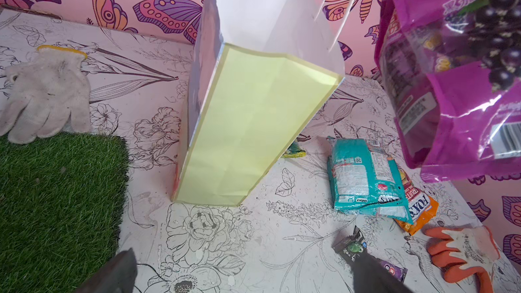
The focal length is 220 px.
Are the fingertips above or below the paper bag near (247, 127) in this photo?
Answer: In the photo, the fingertips are below the paper bag near (247, 127).
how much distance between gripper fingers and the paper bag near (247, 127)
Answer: The paper bag near (247, 127) is 14.0 cm away.
